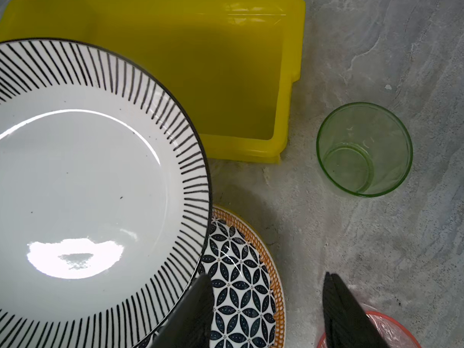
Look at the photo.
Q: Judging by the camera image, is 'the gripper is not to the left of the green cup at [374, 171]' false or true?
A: false
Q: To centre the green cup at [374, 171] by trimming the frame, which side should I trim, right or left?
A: left
